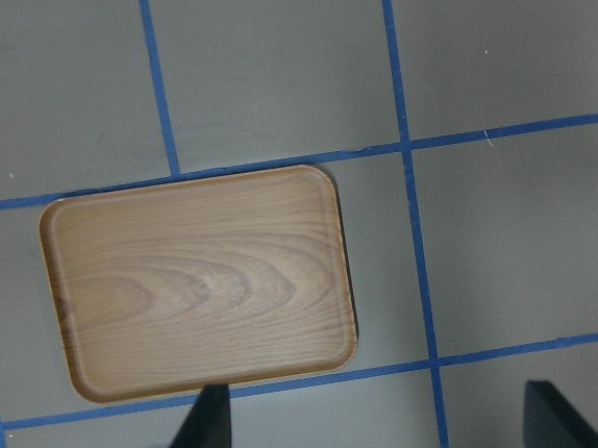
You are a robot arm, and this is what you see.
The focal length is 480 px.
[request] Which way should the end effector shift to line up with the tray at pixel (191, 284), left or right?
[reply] left
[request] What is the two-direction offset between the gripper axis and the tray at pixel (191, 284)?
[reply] 17.1 cm to the left, 5.1 cm down
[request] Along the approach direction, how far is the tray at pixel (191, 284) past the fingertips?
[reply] 35.5 cm
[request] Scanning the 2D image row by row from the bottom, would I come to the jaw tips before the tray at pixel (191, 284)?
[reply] yes
